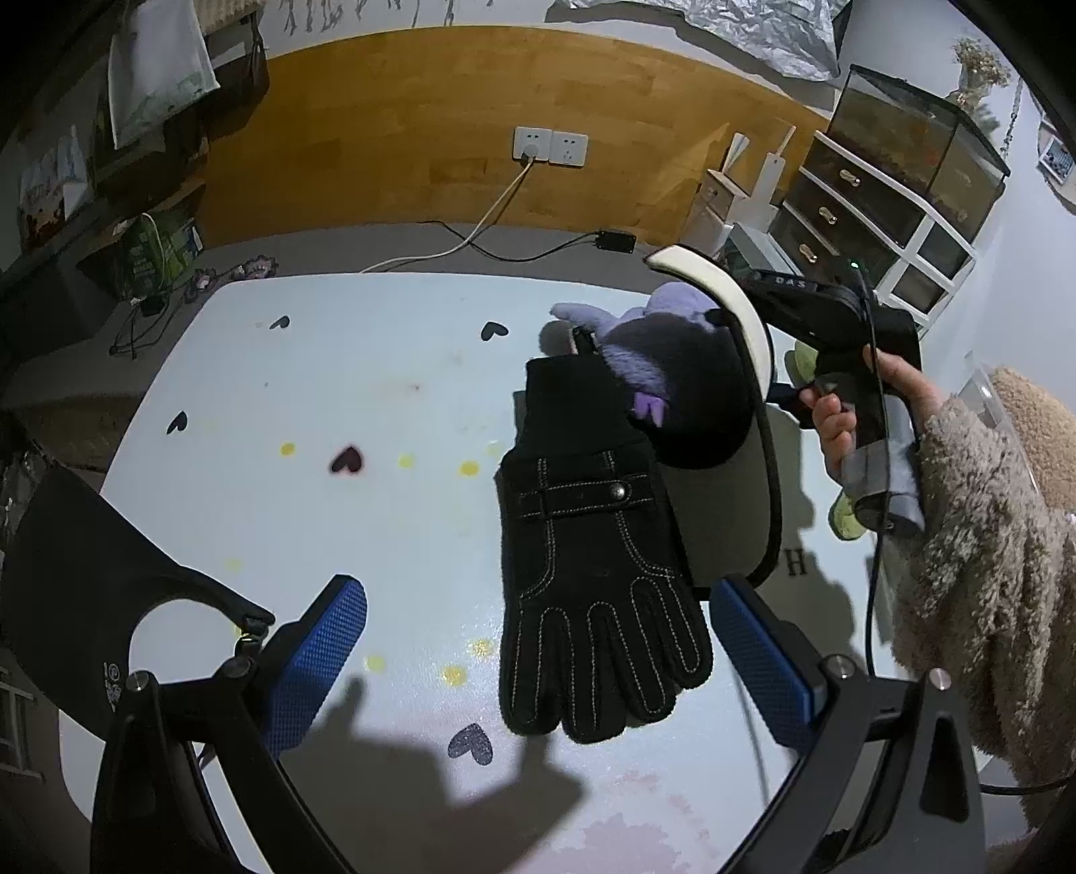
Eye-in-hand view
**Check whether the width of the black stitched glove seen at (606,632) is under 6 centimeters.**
no

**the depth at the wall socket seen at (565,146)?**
about 75.1 centimeters

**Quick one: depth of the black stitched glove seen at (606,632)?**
about 23.2 centimeters

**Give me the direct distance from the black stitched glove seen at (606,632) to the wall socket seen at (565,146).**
about 98.1 centimeters

